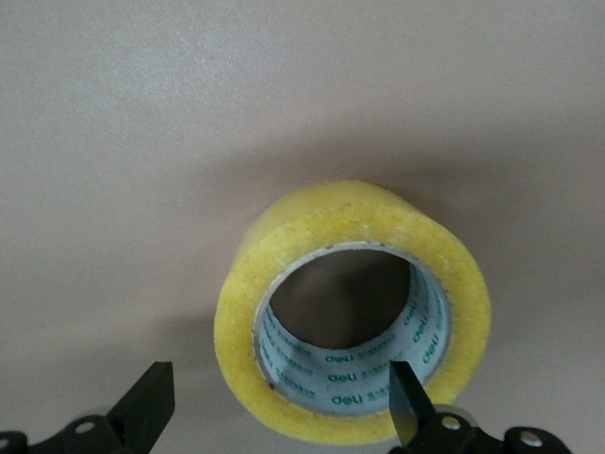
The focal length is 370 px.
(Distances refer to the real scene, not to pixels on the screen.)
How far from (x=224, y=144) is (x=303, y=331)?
0.345 ft

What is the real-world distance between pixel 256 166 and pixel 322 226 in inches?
2.29

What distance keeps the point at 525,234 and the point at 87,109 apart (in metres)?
0.220

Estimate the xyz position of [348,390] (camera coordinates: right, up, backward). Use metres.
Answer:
(0.020, -0.075, -0.171)

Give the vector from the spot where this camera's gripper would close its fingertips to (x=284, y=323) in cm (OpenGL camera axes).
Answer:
(-0.1, 1.3, -3.1)

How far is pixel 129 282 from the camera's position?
186 millimetres

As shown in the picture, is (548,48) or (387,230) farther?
(548,48)

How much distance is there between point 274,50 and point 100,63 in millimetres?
75

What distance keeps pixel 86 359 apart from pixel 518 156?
24.8 centimetres

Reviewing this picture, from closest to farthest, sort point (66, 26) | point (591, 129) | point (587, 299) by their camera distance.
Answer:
1. point (66, 26)
2. point (591, 129)
3. point (587, 299)

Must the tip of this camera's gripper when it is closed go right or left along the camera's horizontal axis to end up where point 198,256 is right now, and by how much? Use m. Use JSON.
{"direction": "left", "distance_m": 0.043}

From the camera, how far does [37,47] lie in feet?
0.502

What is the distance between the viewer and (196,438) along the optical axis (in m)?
0.217

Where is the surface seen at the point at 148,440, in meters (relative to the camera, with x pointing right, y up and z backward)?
(-0.055, -0.074, -0.128)

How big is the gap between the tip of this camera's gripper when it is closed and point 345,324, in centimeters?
4.8

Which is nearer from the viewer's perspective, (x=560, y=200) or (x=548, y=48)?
(x=548, y=48)

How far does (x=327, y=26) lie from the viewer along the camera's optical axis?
0.156 meters

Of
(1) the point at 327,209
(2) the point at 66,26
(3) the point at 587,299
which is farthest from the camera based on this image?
(3) the point at 587,299

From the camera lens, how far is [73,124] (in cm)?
16.2

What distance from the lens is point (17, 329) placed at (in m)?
0.190

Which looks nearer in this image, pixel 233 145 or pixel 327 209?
pixel 327 209

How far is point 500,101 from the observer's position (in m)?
0.169

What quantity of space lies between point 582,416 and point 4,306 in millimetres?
338

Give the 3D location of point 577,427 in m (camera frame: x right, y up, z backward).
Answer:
(0.171, -0.123, -0.229)

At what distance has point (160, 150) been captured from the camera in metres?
0.168

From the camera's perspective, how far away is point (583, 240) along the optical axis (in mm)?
192

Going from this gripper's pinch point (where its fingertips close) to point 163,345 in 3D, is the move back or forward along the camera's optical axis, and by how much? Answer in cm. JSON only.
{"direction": "forward", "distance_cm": 3.3}
